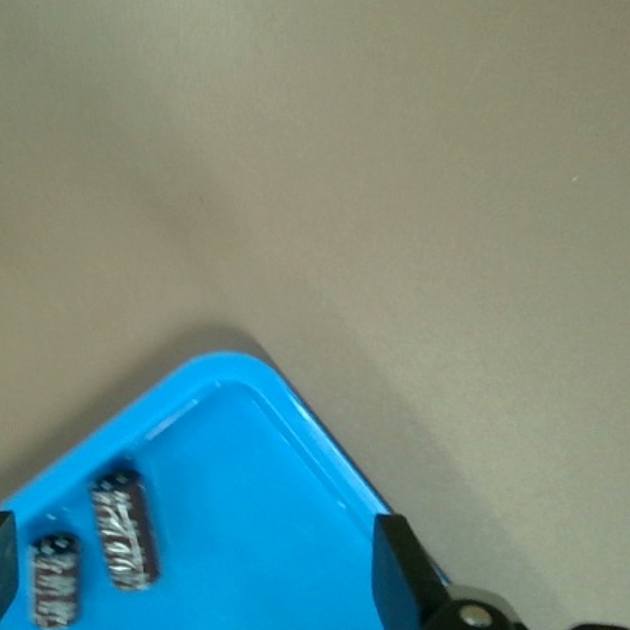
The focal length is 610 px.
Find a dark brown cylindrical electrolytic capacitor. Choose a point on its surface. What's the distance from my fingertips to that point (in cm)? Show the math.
Where the fingertips would meet: at (194, 547), depth: about 16.4 cm
Dark brown cylindrical electrolytic capacitor: at (122, 521), depth: about 33.1 cm
Forward = object depth - fingertip depth = 33.1 - 16.4 = 16.7 cm
Right of the fingertips: about -5.0 cm
Down from the fingertips: about 4.9 cm
Straight-line distance = sqrt(forward^2 + right^2 + down^2) = sqrt(16.7^2 + (-5.0)^2 + 4.9^2) = 18.1 cm
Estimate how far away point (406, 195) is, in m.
0.317
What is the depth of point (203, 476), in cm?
35.0
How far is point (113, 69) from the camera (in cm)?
31.6
